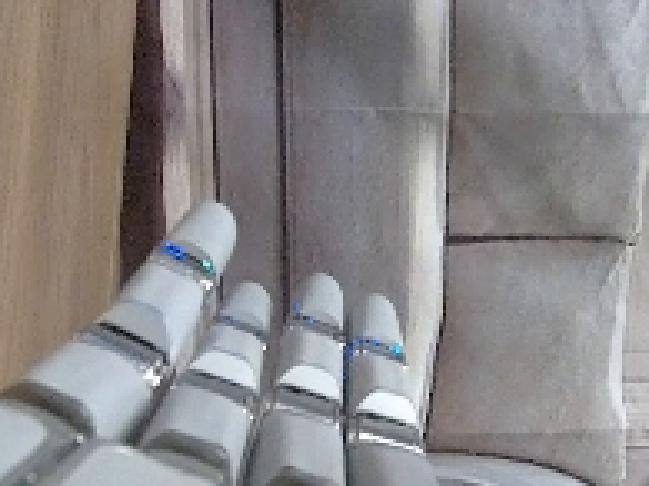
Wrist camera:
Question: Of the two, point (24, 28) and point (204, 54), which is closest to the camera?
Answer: Point (24, 28)

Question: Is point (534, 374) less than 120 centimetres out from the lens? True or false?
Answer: True

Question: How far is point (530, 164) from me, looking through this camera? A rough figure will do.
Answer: 53 centimetres

